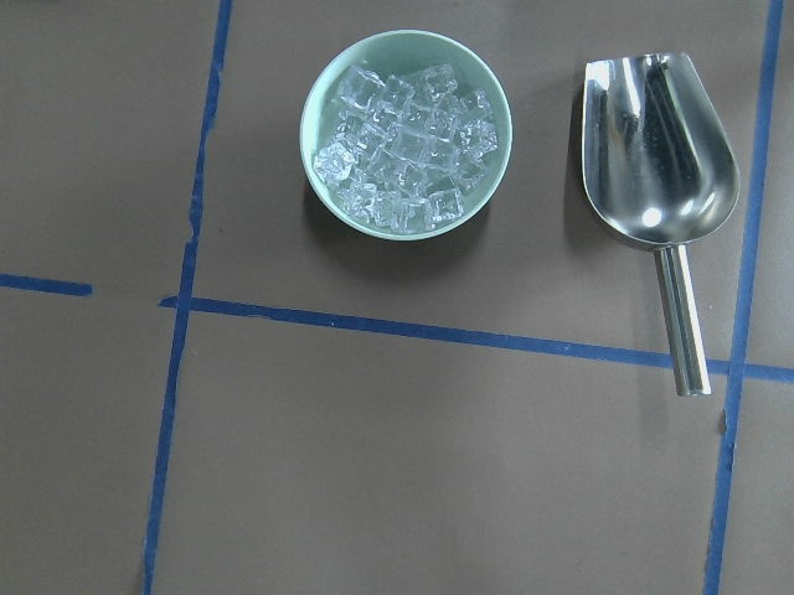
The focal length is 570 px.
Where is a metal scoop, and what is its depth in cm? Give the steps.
Pixel: (660, 170)
Edge pixels: (623, 238), (737, 195)
Span in the image = √((737 - 623)² + (238 - 195)²) = 122 px
True span ≈ 7.6 cm
Distance = focal length × true span / span in the image = 570 × 7.6 / 122 = 35.5 cm
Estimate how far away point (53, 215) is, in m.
0.44
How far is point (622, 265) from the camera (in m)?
0.41
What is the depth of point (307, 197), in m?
0.43
